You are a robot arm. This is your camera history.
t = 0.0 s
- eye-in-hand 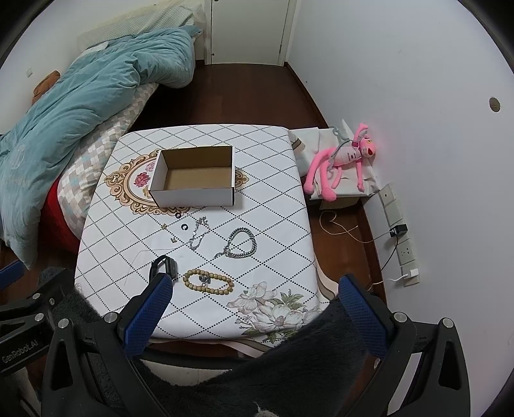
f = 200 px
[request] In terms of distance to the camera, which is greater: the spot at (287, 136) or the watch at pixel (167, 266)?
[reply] The spot at (287, 136)
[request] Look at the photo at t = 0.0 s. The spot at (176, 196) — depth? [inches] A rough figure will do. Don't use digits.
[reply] Fifteen inches
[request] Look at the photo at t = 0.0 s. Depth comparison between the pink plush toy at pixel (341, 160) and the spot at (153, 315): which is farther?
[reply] The pink plush toy at pixel (341, 160)
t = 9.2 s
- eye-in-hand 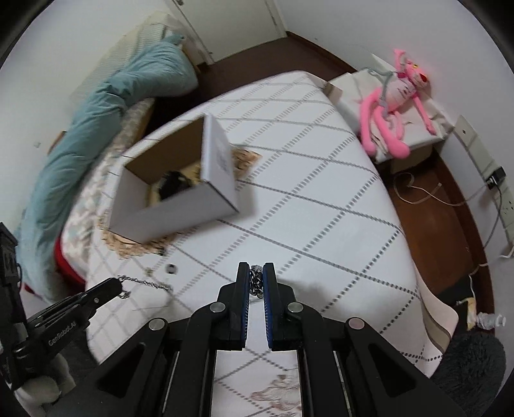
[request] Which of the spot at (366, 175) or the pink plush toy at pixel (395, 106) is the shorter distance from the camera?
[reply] The spot at (366, 175)
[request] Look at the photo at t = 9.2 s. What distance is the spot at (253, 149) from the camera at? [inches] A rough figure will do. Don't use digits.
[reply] Ten inches
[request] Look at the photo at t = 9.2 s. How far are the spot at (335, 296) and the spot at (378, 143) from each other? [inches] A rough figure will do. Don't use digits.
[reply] Nineteen inches
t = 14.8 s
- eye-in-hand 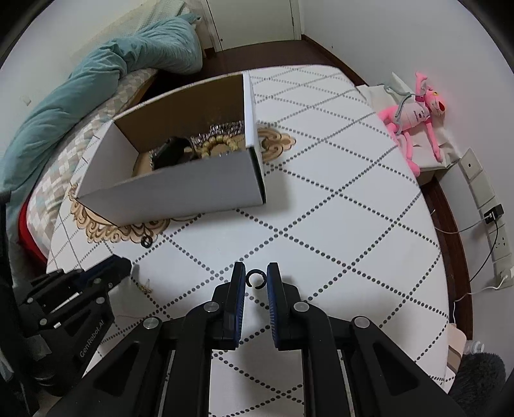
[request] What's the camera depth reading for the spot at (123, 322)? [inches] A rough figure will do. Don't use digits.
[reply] Six inches
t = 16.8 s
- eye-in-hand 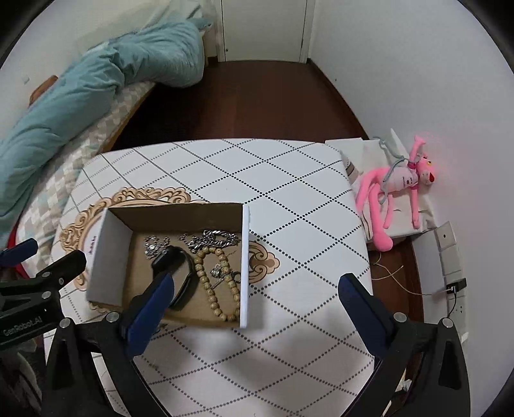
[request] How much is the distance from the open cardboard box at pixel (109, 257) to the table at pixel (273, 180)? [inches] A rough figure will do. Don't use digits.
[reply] Ten inches
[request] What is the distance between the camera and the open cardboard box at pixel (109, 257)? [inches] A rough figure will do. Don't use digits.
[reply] Eight inches
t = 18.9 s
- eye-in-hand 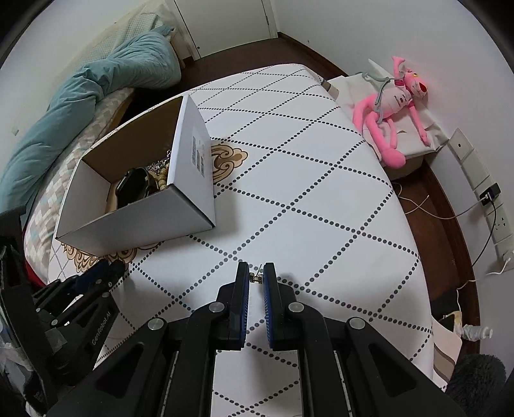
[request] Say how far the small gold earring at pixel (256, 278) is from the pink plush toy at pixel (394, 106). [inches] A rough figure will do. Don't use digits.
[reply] Twenty-six inches
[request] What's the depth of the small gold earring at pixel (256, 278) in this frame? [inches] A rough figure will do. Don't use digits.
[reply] Six inches
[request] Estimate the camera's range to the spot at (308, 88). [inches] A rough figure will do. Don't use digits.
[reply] Nine inches
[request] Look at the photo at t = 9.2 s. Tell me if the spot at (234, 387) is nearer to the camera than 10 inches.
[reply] Yes
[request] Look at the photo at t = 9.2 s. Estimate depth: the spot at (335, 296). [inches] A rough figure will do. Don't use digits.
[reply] Six inches
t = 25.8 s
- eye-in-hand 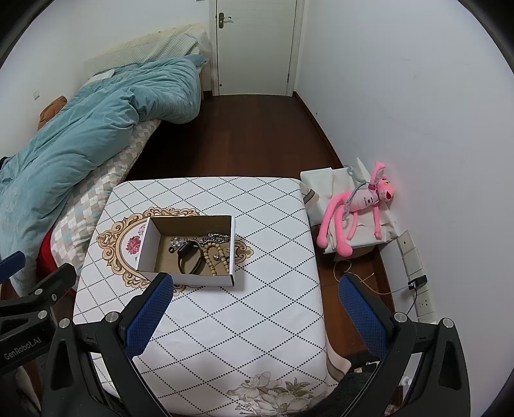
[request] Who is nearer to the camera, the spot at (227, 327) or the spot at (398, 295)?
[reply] The spot at (227, 327)
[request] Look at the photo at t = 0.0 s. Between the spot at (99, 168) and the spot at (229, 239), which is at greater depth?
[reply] The spot at (99, 168)
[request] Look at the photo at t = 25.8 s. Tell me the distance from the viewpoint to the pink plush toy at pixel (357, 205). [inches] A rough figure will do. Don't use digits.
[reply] Thirty inches
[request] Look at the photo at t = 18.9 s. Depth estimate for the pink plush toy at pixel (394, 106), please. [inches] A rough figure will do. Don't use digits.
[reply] Seventeen inches
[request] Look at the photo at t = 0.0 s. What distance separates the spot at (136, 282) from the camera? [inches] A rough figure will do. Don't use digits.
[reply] Thirteen inches
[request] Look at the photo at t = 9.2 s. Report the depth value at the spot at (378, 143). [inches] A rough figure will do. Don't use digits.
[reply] Eighteen inches
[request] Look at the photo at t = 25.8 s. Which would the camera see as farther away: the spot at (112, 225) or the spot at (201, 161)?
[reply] The spot at (201, 161)
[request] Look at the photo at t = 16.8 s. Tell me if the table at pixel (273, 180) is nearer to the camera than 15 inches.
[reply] Yes
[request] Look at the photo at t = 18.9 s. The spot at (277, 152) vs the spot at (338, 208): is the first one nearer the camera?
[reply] No
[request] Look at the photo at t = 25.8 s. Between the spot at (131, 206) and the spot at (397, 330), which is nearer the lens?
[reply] The spot at (397, 330)
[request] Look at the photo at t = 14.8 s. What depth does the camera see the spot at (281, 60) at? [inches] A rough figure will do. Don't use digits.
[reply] Forty-seven inches
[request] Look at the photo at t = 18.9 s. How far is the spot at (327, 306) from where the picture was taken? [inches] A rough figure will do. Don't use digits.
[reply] Five inches
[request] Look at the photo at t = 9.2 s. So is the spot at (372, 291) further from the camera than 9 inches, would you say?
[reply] No
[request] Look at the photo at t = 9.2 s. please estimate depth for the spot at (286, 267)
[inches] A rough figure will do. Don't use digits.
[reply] Seven inches
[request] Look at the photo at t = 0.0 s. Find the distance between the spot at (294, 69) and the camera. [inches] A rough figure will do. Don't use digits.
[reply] Sixty-five inches
